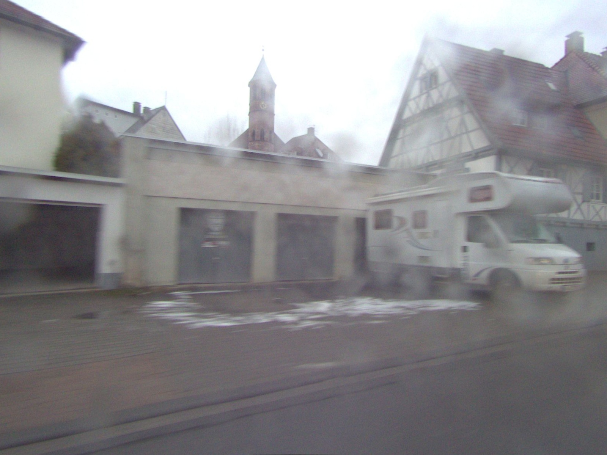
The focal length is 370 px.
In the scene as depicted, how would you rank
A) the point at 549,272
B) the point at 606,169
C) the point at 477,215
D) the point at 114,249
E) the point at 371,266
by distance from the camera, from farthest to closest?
the point at 606,169 > the point at 371,266 > the point at 114,249 > the point at 477,215 > the point at 549,272

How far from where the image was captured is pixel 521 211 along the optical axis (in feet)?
31.0

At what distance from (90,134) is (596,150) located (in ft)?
72.6

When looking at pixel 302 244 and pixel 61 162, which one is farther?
pixel 61 162

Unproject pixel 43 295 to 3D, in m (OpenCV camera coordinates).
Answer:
(-5.83, 1.46, 8.28)

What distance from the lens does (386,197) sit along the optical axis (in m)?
11.7

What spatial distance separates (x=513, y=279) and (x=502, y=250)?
2.20ft

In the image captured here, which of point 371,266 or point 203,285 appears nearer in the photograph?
point 203,285

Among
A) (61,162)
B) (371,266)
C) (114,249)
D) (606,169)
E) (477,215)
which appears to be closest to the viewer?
(477,215)

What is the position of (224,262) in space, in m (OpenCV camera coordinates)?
(-2.44, 1.04, 11.42)

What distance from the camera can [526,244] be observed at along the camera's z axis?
8.16 meters

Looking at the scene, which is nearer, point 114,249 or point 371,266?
point 114,249

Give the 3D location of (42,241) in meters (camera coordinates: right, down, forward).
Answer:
(-9.52, 0.48, 13.45)

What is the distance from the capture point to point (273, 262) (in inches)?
472

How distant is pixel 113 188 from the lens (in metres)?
9.59

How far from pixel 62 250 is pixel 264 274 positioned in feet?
26.8

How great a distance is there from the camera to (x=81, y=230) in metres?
14.4

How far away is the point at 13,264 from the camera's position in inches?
506

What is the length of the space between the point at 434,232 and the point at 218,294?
231 inches

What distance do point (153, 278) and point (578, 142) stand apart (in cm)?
1854

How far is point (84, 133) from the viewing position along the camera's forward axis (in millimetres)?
15148

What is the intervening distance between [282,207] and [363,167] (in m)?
3.45

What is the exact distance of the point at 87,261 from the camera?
47.1ft
